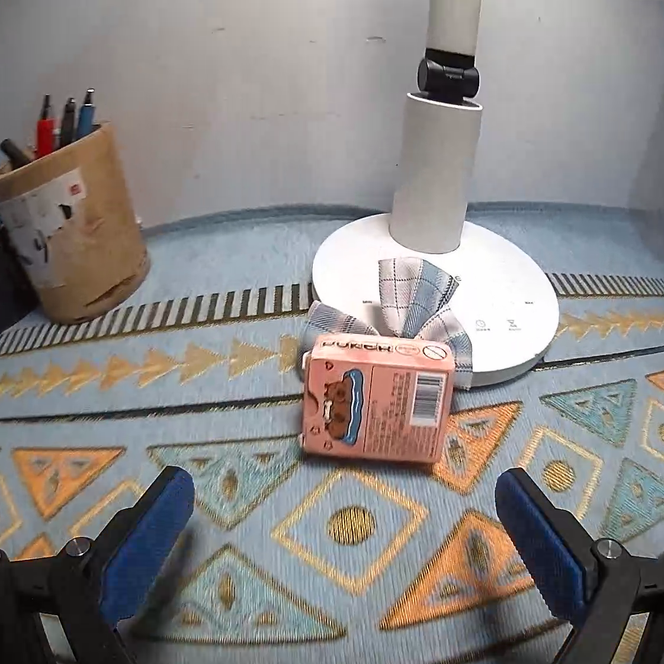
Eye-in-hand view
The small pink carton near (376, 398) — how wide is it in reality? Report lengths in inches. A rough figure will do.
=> About 2 inches, judging by the image.
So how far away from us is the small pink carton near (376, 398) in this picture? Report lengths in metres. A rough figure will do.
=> 0.14 metres.
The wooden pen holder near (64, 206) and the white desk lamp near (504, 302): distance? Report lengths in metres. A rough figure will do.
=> I'd say 0.27 metres.
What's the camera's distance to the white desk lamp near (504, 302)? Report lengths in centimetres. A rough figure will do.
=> About 20 centimetres from the camera.
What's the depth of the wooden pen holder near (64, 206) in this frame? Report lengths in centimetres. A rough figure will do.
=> Somewhere near 15 centimetres.
